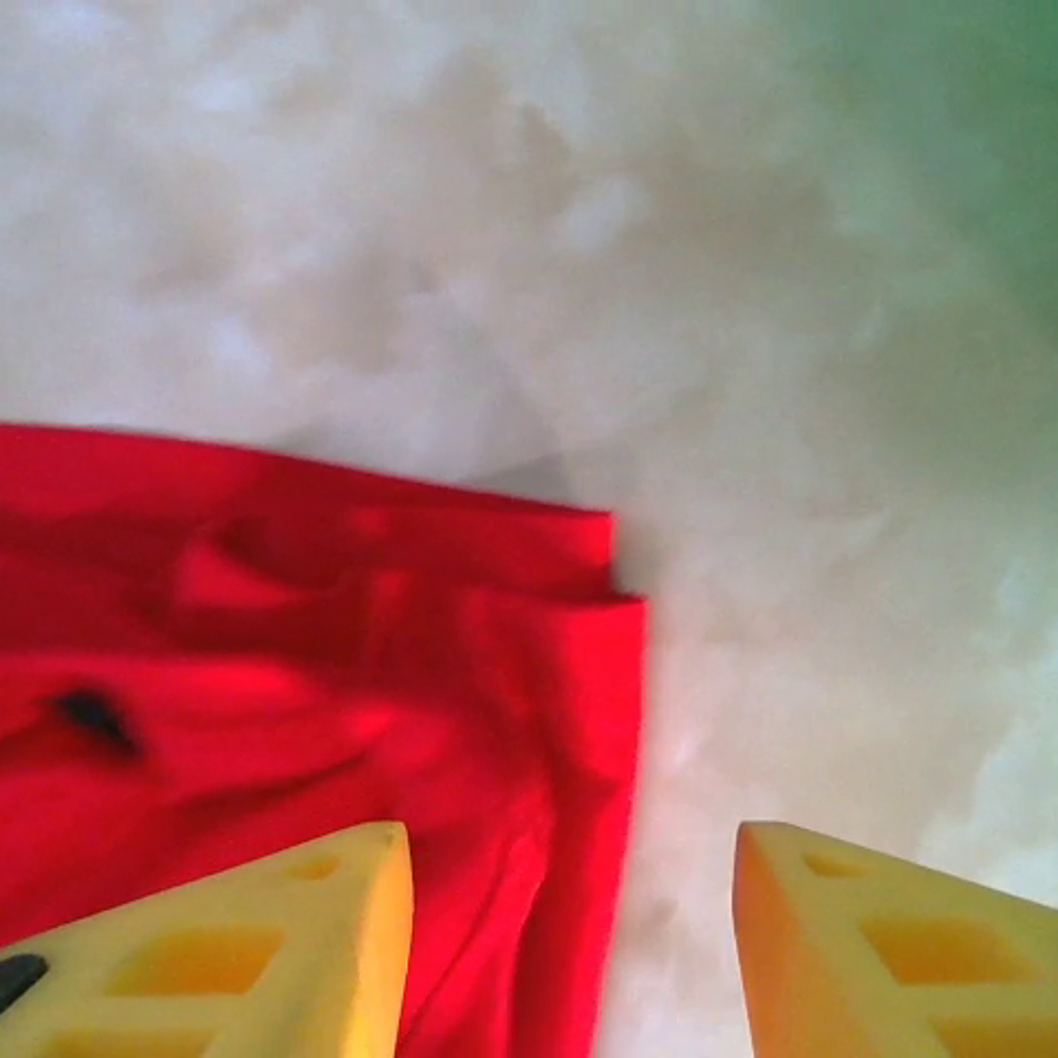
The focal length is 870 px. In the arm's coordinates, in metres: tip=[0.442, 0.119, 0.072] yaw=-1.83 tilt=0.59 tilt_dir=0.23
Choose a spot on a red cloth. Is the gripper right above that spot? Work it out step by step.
Red cloth: pixel (329, 649)
Where the gripper would land: (676, 758)
Offset right in the picture: about -0.062 m
Offset up in the picture: about 0.020 m
Picture right, in the arm's axes = (cos(yaw), sin(yaw)) = (cos(-1.83), sin(-1.83)) = (-0.256, -0.967)
Picture up, in the arm's axes = (-sin(yaw), cos(yaw)) = (0.967, -0.256)
Move = offset right * picture right + offset up * picture up = -0.062 * (-0.256, -0.967) + 0.020 * (0.967, -0.256) = (0.035, 0.055) m
Target = tip + move = (0.442, 0.119) + (0.035, 0.055) = (0.477, 0.174) m
Distance to move = sqrt(0.035^2 + 0.055^2) = 0.065 m
Lined up (within 0.02 m)? 0.065 >= 0.02, so no
